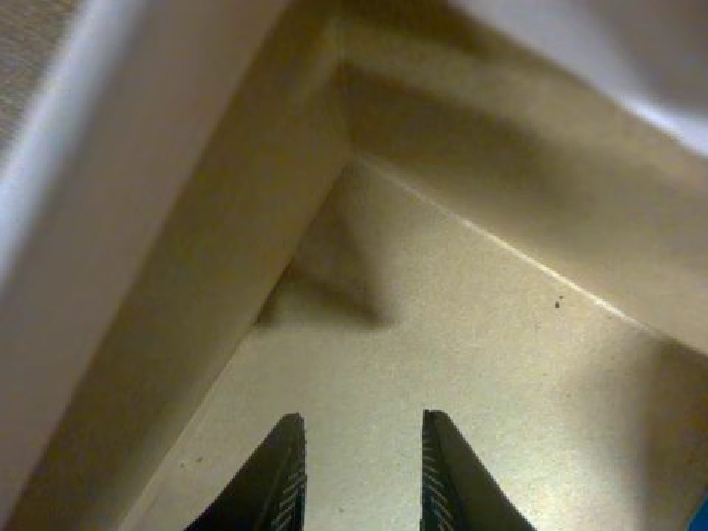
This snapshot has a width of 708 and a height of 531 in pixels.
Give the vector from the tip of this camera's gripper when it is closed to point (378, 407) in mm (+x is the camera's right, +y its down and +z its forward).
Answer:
(8, 5, 38)

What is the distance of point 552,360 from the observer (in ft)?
0.423

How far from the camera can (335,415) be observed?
13.4 cm

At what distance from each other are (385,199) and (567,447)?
3.27 inches

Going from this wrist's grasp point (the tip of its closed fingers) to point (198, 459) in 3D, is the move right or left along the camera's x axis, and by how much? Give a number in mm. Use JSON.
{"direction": "left", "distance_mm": 45}

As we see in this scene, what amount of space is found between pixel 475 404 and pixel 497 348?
0.016 metres

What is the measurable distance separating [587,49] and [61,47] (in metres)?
0.119

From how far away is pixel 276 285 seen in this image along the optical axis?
0.437 ft

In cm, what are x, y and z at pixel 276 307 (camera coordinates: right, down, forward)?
(-2.2, 1.2, 13.4)

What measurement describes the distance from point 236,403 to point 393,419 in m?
0.045

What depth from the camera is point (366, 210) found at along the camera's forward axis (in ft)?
0.424

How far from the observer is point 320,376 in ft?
0.439

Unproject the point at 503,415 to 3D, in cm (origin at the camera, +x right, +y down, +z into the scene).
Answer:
(4.0, 4.0, 12.9)

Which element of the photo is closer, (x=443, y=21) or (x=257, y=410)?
(x=443, y=21)

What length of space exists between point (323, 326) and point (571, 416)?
2.81 inches

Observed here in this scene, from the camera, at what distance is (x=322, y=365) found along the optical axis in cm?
13.4

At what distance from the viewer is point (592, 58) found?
81 mm

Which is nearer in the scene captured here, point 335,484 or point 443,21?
point 443,21

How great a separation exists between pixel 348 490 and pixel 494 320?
6.3cm

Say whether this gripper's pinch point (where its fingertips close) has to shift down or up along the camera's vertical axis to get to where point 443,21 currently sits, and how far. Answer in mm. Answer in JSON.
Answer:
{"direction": "up", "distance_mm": 77}

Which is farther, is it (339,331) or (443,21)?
(339,331)

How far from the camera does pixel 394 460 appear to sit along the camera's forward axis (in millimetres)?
134

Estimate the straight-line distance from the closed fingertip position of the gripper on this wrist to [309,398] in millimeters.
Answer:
41

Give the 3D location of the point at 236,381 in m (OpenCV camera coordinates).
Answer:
(-0.034, 0.033, 0.137)

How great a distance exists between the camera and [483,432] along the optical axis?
0.129m
